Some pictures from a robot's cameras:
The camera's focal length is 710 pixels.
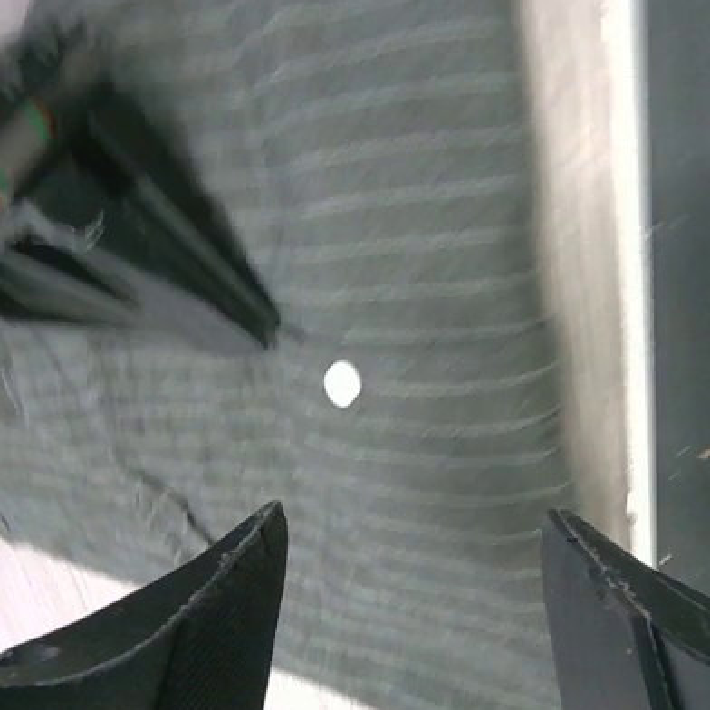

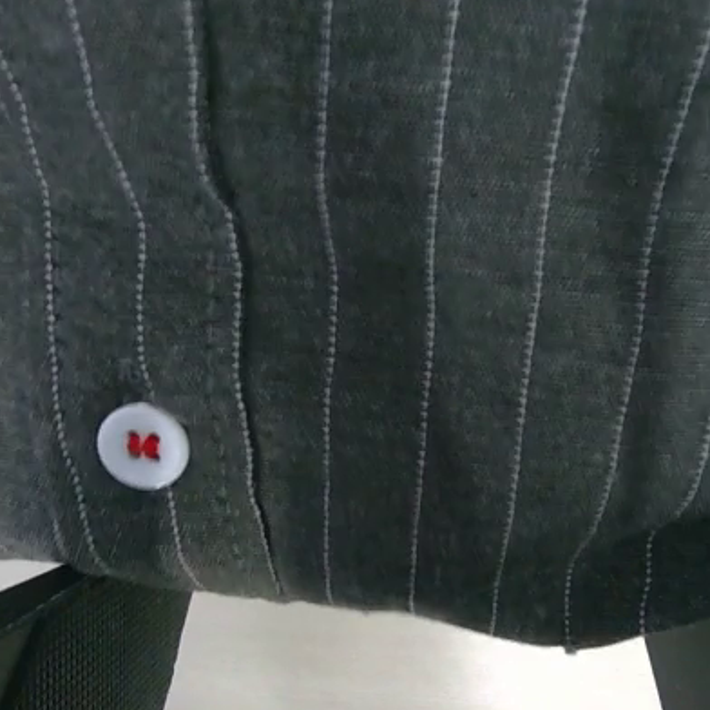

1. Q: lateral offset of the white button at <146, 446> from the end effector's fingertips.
left: 3.6 cm
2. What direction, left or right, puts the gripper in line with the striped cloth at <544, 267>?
right
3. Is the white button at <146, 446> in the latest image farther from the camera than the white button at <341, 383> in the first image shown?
no
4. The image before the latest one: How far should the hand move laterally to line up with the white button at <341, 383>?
left: 2.4 cm
